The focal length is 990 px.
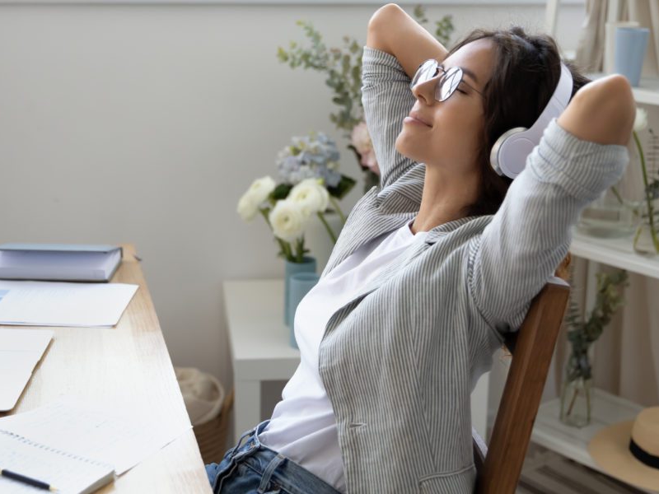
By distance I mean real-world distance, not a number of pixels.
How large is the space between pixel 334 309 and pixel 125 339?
366 mm

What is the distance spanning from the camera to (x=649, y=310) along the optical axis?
247 cm

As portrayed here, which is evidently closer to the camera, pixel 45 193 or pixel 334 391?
pixel 334 391

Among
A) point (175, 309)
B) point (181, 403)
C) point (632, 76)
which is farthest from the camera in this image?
point (175, 309)

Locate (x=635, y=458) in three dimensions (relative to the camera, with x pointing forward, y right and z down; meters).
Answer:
(2.15, 0.66, 0.45)

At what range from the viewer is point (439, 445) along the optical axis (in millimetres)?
1119

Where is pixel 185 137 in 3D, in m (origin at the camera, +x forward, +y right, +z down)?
(2.37, -0.35, -0.26)

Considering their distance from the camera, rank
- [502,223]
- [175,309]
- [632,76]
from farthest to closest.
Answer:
[175,309] > [632,76] > [502,223]

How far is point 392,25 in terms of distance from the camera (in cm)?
145

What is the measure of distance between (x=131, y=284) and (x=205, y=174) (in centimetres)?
72

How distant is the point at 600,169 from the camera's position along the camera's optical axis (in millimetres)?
943

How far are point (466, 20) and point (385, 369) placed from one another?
1535 millimetres

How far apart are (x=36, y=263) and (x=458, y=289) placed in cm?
89

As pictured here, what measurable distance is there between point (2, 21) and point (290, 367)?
1014mm

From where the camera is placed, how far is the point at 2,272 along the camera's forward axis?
67.1 inches

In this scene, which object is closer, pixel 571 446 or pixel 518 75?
pixel 518 75

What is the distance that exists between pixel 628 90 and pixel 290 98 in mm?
1533

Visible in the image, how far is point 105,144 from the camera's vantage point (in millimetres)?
2326

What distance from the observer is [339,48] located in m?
2.40

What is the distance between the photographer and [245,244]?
2.47 meters

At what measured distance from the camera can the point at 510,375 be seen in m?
1.07

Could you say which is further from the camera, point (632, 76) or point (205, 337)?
point (205, 337)

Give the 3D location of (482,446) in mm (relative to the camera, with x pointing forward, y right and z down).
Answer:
(1305, 200, 262)
